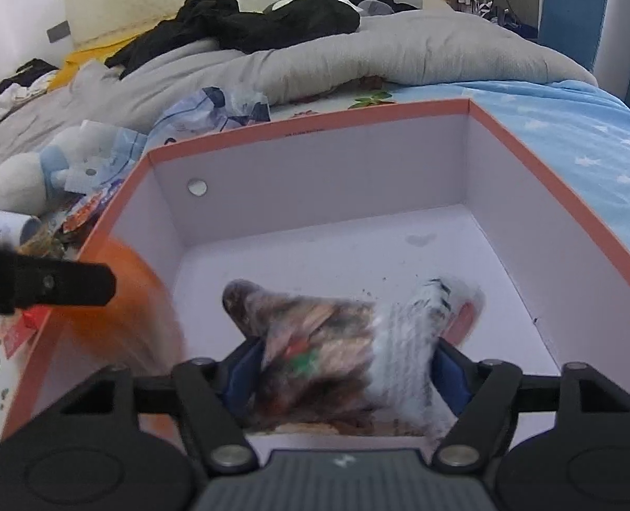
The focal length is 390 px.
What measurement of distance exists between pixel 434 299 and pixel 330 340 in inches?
1.56

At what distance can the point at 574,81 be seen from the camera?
1.880ft

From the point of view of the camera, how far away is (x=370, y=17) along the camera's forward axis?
87.0cm

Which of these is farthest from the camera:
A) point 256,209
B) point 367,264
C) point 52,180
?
point 52,180

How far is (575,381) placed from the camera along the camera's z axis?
0.230 feet

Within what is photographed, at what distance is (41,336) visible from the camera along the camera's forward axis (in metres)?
0.162

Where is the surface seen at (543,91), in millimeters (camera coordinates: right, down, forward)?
(397, -291, 551)

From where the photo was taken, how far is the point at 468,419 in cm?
6.4

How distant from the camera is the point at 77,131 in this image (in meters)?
0.508

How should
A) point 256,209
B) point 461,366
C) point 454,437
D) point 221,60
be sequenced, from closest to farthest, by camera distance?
point 454,437
point 461,366
point 256,209
point 221,60

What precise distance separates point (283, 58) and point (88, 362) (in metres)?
0.604

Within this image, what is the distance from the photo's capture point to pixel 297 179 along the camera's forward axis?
0.349 m

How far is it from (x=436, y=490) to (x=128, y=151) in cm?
60.6

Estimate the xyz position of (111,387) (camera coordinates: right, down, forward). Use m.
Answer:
(-0.049, 0.031, 0.079)

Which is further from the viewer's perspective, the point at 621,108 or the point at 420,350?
the point at 621,108

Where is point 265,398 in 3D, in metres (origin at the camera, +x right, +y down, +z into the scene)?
(-0.017, 0.047, 0.122)

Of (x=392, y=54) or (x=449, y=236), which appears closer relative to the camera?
(x=449, y=236)

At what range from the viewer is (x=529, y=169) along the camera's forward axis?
0.738 feet

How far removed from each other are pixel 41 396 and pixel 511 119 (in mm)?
615

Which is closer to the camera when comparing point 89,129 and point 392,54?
point 89,129

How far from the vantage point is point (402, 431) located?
0.379 ft

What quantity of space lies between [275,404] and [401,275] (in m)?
0.216

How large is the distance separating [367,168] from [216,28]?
65.8 cm
